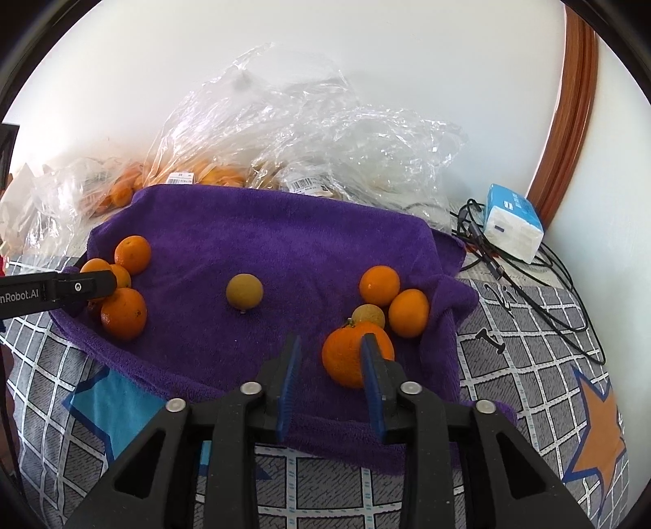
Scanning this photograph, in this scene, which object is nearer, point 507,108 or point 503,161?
point 507,108

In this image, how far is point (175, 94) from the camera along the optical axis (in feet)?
0.863

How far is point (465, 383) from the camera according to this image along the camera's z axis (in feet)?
0.502

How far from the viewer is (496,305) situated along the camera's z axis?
0.209 metres

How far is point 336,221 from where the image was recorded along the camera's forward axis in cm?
24.4

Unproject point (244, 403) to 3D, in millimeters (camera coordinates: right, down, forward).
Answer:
(-27, 39, 68)

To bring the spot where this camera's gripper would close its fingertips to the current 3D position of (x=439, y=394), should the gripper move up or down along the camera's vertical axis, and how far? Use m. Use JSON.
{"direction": "down", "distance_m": 0.030}

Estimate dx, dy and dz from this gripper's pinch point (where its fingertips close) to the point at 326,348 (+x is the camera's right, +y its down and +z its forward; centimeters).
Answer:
(-0.3, 0.5, 1.2)

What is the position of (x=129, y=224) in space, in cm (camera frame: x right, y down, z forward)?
(-22.2, -5.8, 20.7)

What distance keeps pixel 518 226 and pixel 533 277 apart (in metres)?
0.070

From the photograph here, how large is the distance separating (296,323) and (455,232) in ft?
0.815

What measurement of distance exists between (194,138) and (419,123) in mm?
301

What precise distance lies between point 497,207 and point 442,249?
0.125 meters

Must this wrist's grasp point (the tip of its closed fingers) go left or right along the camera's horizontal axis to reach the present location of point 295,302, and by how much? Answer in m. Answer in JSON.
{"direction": "left", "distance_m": 0.027}

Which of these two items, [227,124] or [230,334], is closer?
[230,334]

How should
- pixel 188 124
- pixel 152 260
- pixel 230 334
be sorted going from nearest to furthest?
pixel 230 334 < pixel 152 260 < pixel 188 124

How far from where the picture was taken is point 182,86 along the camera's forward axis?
0.257 meters

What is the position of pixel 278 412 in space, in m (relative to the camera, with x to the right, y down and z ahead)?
(-0.016, 0.042, 0.069)

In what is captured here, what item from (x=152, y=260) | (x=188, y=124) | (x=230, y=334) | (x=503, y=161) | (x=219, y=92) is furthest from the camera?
(x=503, y=161)

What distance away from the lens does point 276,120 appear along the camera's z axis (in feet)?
0.940

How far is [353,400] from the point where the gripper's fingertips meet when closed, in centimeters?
4.2

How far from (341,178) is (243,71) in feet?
0.561

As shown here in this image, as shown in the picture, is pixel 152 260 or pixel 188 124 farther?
pixel 188 124

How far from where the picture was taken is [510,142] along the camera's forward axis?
1.044ft

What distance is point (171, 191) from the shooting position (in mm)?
242

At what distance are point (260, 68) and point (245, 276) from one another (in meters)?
0.313

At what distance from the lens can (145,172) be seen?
0.284 meters
